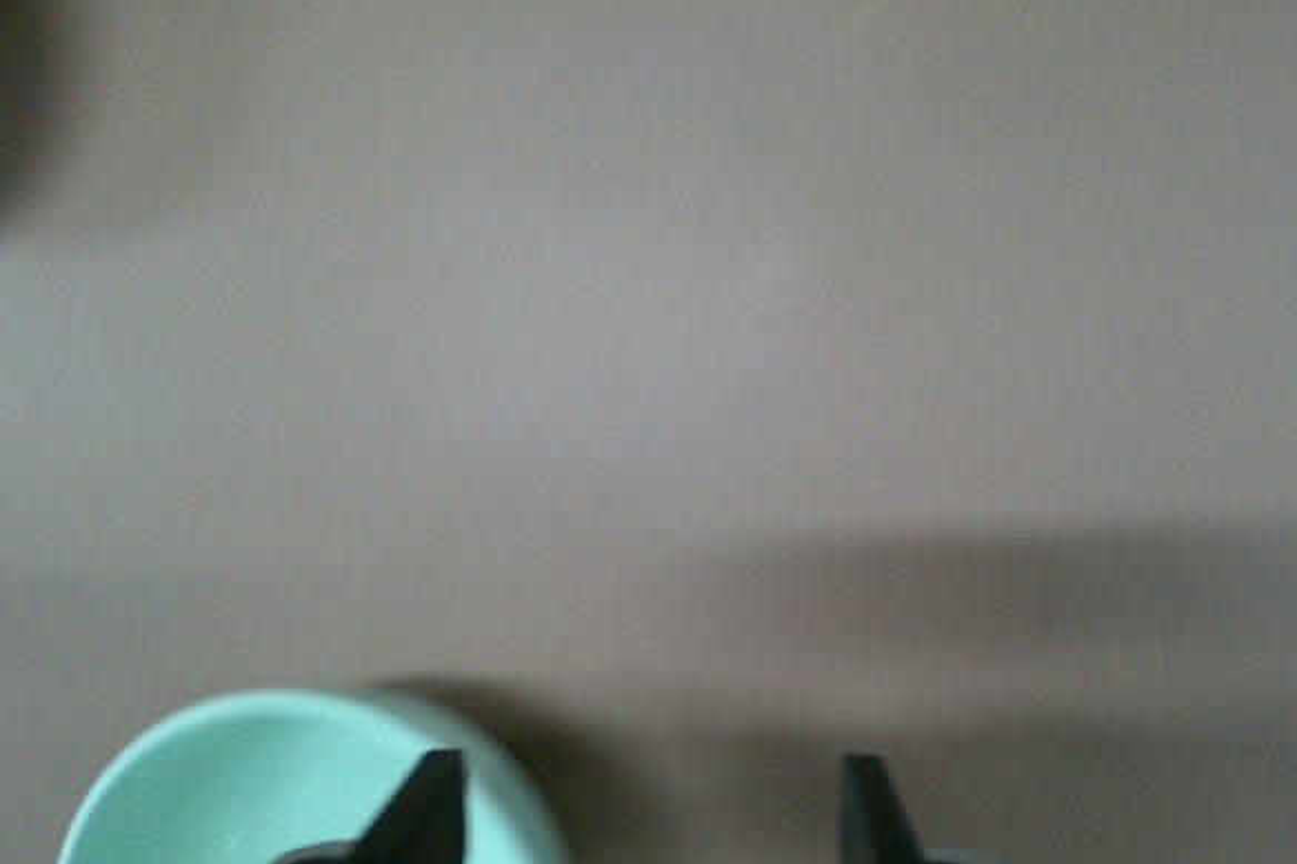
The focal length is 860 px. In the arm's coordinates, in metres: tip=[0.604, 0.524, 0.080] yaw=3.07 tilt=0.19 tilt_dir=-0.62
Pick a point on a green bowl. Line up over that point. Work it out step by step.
Green bowl: at (254, 776)
Where the gripper would land: (721, 682)
Gap right in the image: about -0.132 m
Gap up in the image: about -0.025 m
Image right, in the arm's axes = (cos(yaw), sin(yaw)) = (cos(3.07), sin(3.07)) = (-0.997, 0.072)
Image up, in the arm's axes = (-sin(yaw), cos(yaw)) = (-0.072, -0.997)
Move = gap right * image right + gap up * image up = -0.132 * (-0.997, 0.072) + (-0.025) * (-0.072, -0.997) = (0.133, 0.015) m
New position = tip + move = (0.604, 0.524) + (0.133, 0.015) = (0.737, 0.539) m
Length of the move = sqrt(0.133^2 + 0.015^2) = 0.134 m
Lined up to begin with (within 0.02 m)? 0.134 >= 0.02, so no
